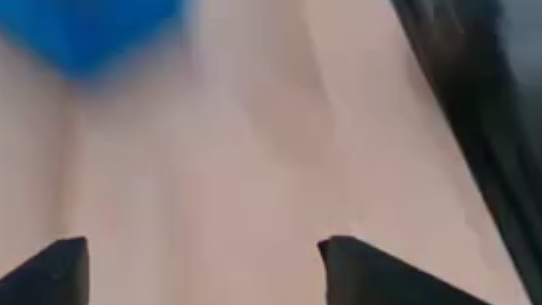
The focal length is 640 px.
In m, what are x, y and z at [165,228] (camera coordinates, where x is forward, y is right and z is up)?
(0.289, -0.049, -0.035)

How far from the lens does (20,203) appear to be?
294 mm

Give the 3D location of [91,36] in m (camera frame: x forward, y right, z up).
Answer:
(0.349, -0.100, 0.065)

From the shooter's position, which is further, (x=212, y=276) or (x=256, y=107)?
(x=256, y=107)

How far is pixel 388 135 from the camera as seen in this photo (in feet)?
1.095

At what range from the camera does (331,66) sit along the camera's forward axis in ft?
1.207

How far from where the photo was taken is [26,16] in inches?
13.70

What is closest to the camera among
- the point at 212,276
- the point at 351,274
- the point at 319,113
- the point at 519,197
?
the point at 351,274

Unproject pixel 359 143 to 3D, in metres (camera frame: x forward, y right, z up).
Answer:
(0.329, 0.041, 0.004)

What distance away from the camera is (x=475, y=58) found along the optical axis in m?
0.336

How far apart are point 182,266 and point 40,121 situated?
0.122m

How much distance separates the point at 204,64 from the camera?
36.7cm

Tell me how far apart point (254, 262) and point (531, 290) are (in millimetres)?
111

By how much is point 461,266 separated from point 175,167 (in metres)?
0.135

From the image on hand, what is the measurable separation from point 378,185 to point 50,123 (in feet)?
0.560

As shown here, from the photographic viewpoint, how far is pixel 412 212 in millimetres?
302

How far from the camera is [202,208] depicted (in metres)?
0.298

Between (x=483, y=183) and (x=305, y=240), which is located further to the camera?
(x=483, y=183)

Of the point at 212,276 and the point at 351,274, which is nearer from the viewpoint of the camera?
the point at 351,274

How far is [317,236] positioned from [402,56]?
133 millimetres

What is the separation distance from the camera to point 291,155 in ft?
1.057

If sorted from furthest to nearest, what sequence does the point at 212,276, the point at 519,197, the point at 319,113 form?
the point at 319,113
the point at 519,197
the point at 212,276

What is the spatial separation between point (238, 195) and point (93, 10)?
0.446 ft
